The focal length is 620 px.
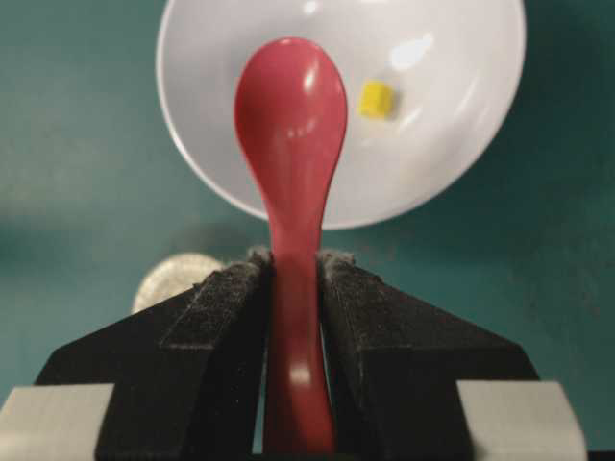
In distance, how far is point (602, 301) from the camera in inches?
11.16

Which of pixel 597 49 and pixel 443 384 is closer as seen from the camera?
pixel 443 384

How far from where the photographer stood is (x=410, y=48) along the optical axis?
1.014 feet

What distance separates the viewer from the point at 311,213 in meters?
0.168

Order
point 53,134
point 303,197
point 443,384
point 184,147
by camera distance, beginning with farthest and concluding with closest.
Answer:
point 53,134 → point 184,147 → point 303,197 → point 443,384

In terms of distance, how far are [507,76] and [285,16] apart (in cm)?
12.4

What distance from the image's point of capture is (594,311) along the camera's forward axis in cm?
28.4

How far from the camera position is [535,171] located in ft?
0.977

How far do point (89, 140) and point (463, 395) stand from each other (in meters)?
0.326

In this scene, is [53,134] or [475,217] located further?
[53,134]

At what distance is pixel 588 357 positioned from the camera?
0.282 metres

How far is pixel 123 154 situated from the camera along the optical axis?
0.353m

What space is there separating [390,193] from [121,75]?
18.2 cm

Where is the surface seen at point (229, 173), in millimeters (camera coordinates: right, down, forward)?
(-34, -30, 282)

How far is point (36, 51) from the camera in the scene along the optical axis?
375mm

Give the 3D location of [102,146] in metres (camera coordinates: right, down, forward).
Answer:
(-0.115, -0.053, 0.357)

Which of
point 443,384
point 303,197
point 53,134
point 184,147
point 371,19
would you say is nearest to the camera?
point 443,384

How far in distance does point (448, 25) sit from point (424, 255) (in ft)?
0.359

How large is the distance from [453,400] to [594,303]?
0.780ft

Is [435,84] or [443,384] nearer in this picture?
[443,384]

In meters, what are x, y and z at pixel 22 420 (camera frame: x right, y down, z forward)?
(-0.032, 0.021, 0.072)

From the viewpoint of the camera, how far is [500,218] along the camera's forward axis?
0.982 ft

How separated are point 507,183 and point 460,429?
0.247m
